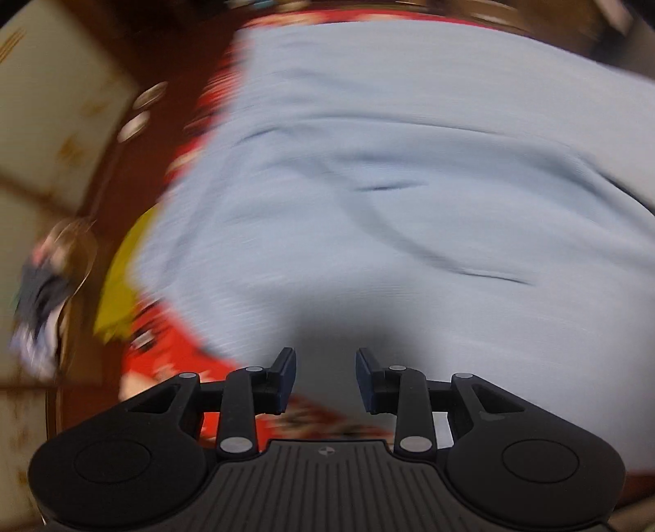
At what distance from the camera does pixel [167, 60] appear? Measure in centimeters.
108.9
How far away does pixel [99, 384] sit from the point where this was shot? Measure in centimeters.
79.6
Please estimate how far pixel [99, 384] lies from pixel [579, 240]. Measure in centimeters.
122.8
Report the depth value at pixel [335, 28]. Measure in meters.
0.289
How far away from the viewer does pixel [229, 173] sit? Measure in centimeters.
26.2
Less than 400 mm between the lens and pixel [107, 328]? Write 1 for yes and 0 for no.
0
